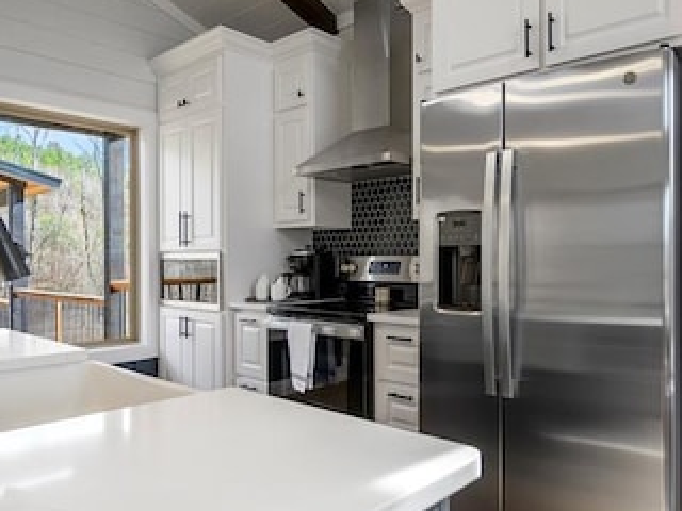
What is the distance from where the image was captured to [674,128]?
1.64 m

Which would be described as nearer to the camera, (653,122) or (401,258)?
(653,122)

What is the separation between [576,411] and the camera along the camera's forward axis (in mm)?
1784

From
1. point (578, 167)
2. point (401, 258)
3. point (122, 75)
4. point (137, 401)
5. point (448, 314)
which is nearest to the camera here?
point (137, 401)

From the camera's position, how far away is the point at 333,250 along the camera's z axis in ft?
13.0

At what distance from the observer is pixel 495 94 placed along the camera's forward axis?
6.63ft

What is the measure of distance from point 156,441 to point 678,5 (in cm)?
185

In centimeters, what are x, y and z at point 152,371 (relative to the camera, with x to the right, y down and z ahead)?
(-127, 81, 422)

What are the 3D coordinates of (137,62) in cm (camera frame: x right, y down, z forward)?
(-133, -130, 417)

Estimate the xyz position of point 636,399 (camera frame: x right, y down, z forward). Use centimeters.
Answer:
(91, 45, 165)

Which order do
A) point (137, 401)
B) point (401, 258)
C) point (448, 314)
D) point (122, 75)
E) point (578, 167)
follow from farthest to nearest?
point (122, 75) > point (401, 258) > point (448, 314) > point (578, 167) > point (137, 401)

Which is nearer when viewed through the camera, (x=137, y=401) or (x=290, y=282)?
(x=137, y=401)

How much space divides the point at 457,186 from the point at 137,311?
2.78m

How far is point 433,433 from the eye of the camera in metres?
2.21

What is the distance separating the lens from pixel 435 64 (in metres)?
2.33

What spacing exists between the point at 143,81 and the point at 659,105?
351 centimetres

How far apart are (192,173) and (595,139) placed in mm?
2801

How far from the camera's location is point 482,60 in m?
2.15

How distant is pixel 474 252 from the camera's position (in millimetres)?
2169

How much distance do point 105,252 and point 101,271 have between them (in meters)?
0.13

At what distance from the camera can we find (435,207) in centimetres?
223

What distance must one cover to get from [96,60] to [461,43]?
8.85 feet

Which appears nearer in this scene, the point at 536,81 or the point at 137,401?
the point at 137,401
